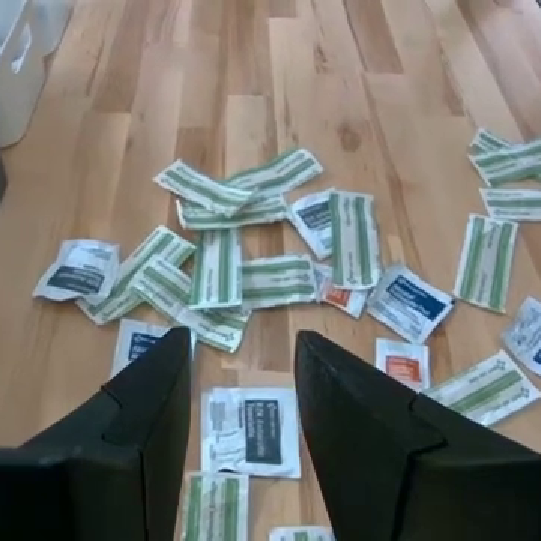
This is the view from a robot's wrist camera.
Query: Would the centre of the photo get closer to the green strip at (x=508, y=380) if the green strip were nudged slightly rightward?
1. yes 2. no
Result: 2
Query: Would a gripper starting at the left edge of the image have more or less risk of hitting the green strip than one at the right edge?
1. less 2. more
Result: 1
